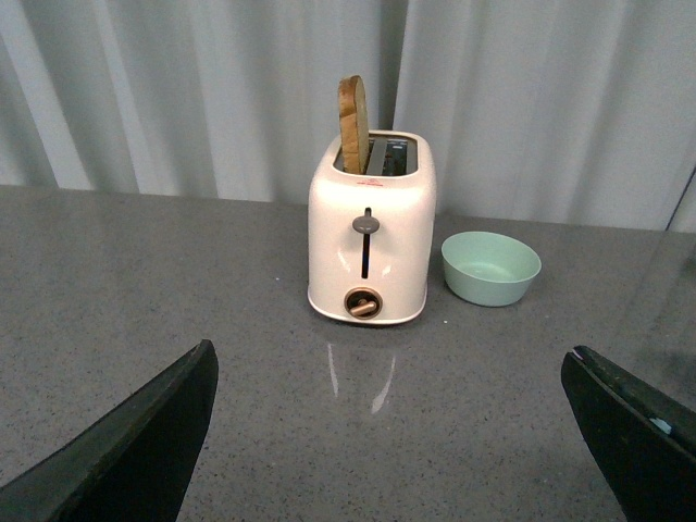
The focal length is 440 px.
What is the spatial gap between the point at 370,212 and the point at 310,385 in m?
0.171

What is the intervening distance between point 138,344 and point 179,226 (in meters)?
0.284

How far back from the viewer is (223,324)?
48.6 cm

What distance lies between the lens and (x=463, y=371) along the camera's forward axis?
43.0 cm

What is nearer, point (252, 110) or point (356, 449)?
point (356, 449)

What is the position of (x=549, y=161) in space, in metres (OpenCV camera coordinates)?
(0.316, -0.165, 0.675)

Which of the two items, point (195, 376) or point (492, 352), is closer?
point (195, 376)

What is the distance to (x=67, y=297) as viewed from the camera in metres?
0.526

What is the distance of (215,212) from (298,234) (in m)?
0.168

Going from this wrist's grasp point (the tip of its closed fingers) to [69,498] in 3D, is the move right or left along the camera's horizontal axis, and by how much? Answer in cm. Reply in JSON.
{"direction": "left", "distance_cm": 4.6}

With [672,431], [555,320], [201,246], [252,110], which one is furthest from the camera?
[252,110]

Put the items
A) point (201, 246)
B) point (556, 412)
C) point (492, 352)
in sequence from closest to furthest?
point (556, 412)
point (492, 352)
point (201, 246)

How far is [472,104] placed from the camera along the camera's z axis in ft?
2.108

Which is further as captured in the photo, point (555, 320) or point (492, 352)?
point (555, 320)

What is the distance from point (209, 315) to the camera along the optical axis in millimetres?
499

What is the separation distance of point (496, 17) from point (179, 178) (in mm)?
573

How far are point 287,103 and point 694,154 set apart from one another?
624mm

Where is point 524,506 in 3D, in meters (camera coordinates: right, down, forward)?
(0.129, 0.174, 0.313)

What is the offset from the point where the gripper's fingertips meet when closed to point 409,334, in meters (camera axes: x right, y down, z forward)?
(0.059, 0.052, 0.375)

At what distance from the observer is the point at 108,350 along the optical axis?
1.464 ft

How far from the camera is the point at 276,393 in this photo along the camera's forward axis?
0.402m

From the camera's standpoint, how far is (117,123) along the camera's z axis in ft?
2.427

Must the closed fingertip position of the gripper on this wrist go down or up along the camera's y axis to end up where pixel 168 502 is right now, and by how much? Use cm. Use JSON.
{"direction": "down", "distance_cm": 2.3}

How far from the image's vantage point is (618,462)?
0.083 m

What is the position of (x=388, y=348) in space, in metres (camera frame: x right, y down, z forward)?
(0.044, 0.086, 0.457)

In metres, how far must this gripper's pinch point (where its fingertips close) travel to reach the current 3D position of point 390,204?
0.306

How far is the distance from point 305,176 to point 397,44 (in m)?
0.254
